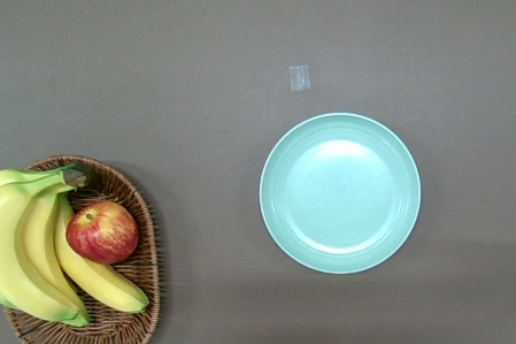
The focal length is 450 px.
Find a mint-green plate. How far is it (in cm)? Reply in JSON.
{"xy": [339, 185], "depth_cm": 56.7}
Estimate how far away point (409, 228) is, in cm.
55.0
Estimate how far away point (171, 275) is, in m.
0.590
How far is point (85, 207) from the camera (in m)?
0.571
